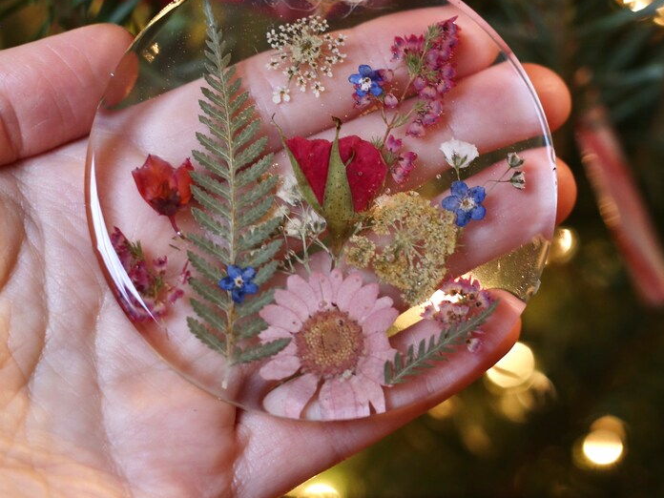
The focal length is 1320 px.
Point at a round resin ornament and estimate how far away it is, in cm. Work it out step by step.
Pixel: (318, 187)
Endpoints: (90, 224), (549, 142)
Apparent span = √((549 − 90)² + (224 − 142)²) = 466 px
True span ≈ 8.8 cm
Distance from the camera = focal length × true span / apparent span = 1320 × 8.8 / 466 = 24.9 cm
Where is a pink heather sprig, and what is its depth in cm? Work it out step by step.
Pixel: (404, 91)
Endpoints: (391, 176), (434, 23)
Apparent span = √((434 − 391)² + (176 − 23)²) = 159 px
True span ≈ 3.0 cm
Distance from the camera = focal length × true span / apparent span = 1320 × 3.0 / 159 = 24.9 cm
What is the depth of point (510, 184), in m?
0.252
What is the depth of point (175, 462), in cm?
24.9
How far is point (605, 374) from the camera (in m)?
0.335
